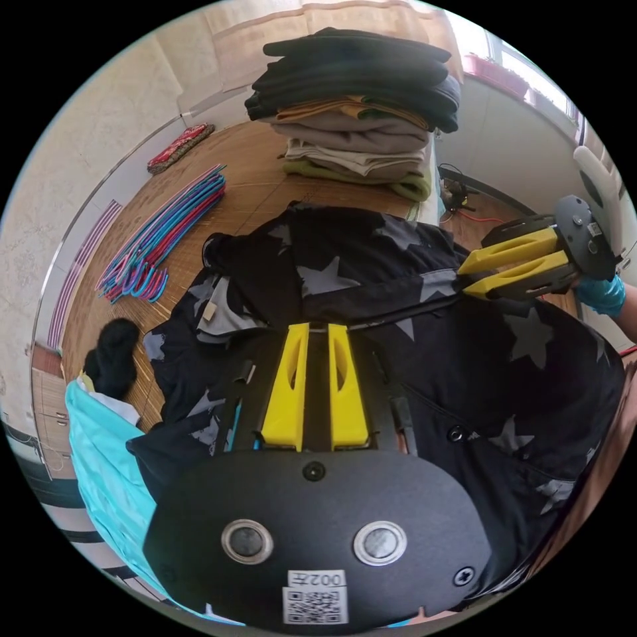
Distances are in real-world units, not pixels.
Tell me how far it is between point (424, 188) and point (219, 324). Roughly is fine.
382 millimeters or so.
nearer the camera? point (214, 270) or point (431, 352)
Pretty sure it's point (431, 352).
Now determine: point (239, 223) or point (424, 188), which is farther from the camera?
Point (239, 223), it's more distant.
